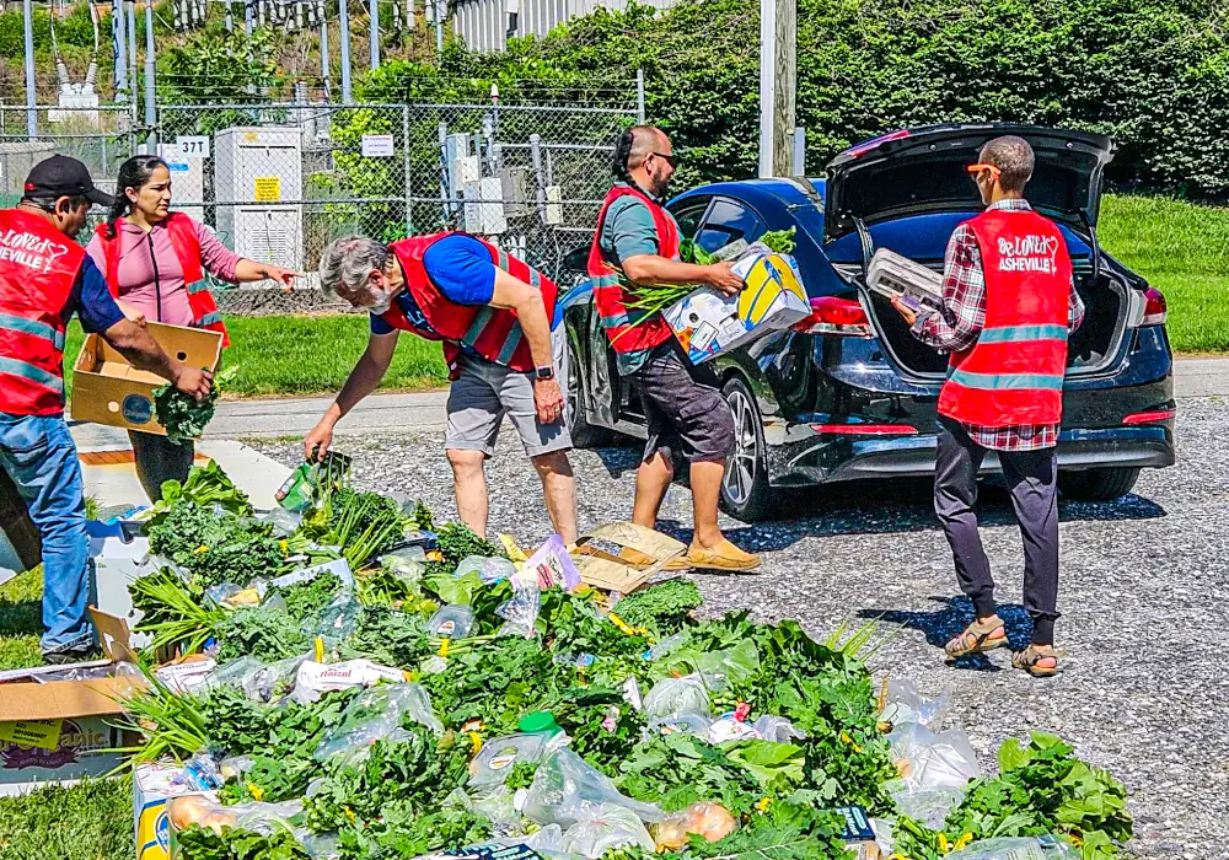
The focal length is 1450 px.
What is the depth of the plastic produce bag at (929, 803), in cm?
340.6
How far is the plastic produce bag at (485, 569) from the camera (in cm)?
477.7
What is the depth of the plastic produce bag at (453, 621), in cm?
418.0
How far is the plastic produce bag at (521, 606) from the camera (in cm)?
431.6
